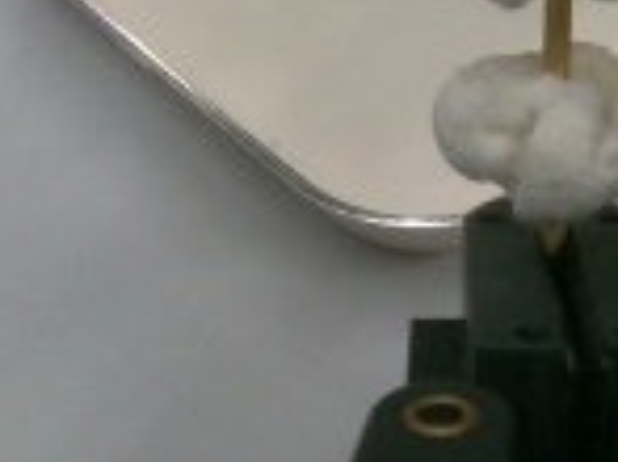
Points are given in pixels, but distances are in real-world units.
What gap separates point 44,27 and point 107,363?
87 millimetres

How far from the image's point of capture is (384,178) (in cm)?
17.2

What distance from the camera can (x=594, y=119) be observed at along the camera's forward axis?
0.090 meters

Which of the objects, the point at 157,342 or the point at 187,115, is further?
the point at 187,115

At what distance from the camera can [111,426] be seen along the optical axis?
0.152 metres

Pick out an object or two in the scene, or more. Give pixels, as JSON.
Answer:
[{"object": "thin wooden skewer", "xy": [561, 27]}]

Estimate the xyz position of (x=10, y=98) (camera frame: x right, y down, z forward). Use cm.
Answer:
(-6.0, -2.7, 19.6)

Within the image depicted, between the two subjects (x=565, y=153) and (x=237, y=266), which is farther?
(x=237, y=266)

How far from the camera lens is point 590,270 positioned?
87 mm

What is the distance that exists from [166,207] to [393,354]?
53mm

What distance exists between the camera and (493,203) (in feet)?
0.362

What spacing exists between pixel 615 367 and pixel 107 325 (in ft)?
0.349

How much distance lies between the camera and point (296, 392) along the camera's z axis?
151 mm

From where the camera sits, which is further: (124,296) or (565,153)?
(124,296)

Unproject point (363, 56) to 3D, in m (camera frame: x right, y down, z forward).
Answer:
(0.012, -0.036, 0.190)

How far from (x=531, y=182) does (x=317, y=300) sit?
2.86 inches

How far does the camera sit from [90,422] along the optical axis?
0.153 m

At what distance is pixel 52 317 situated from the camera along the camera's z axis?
165mm
